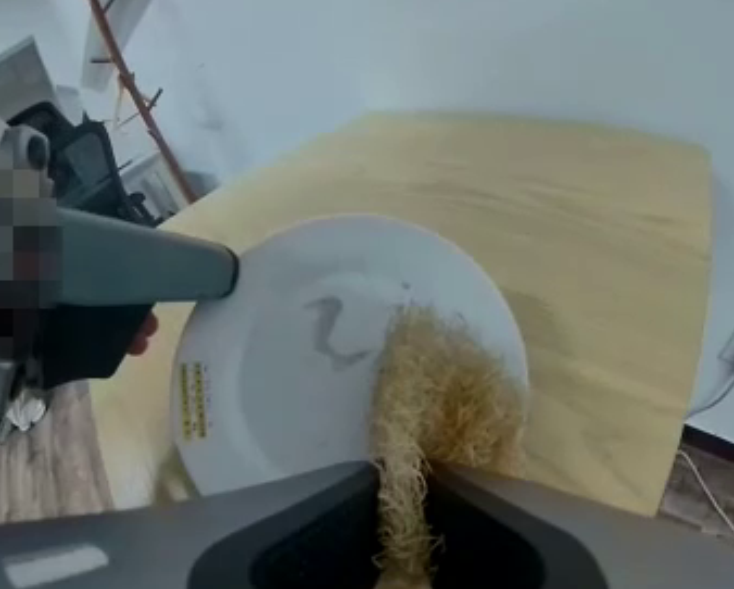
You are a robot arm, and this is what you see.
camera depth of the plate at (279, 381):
14.7 cm
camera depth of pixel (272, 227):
33.2 cm
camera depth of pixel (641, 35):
23.4 cm
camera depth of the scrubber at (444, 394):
10.6 cm
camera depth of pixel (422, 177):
32.3 cm
